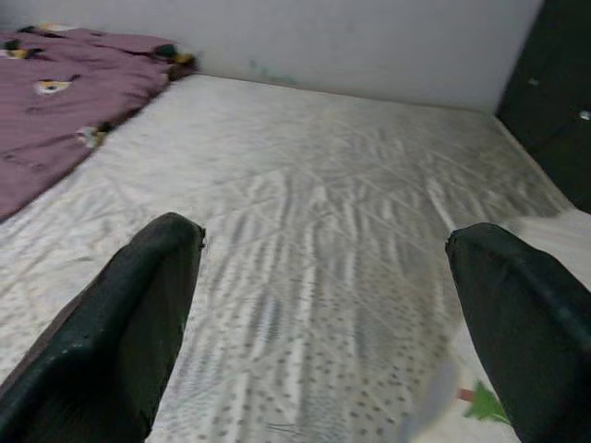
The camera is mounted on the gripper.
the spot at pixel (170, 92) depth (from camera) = 113 centimetres
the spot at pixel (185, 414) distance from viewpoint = 41 centimetres
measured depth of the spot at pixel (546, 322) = 7 centimetres
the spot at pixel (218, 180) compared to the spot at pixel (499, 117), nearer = The spot at pixel (218, 180)
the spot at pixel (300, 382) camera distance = 45 centimetres
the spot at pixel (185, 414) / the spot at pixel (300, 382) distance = 13 centimetres
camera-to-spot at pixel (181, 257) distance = 8 centimetres
